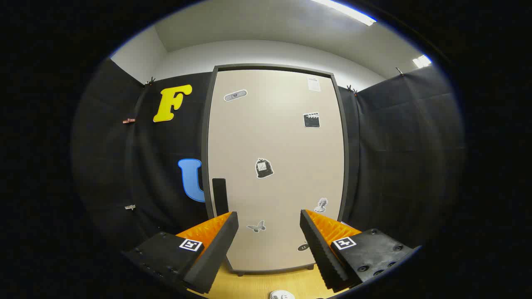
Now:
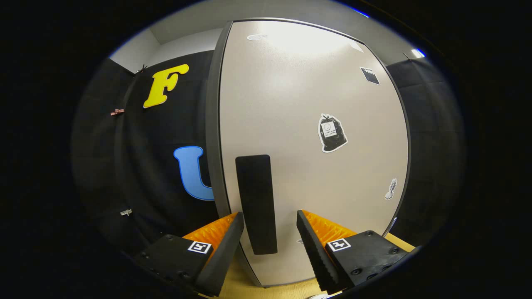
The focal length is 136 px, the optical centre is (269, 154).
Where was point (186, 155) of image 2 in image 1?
[188, 165]
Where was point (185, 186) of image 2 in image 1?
[186, 190]
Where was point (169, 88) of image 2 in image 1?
[175, 107]
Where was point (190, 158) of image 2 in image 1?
[191, 168]
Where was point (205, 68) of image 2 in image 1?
[206, 92]
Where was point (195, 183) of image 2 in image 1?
[194, 188]
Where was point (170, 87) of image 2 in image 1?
[176, 106]
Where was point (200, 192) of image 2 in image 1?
[198, 195]
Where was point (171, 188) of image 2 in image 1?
[173, 190]
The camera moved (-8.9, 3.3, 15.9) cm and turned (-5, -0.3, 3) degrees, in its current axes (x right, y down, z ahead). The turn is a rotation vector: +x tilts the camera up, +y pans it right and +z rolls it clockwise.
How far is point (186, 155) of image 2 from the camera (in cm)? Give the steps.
In image 1: (188, 165)
Lens distortion: too large to triangulate
Estimated depth: about 52.3 cm
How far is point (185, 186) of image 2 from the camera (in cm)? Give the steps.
In image 1: (186, 190)
Lens distortion: too large to triangulate
Estimated depth: about 51.6 cm
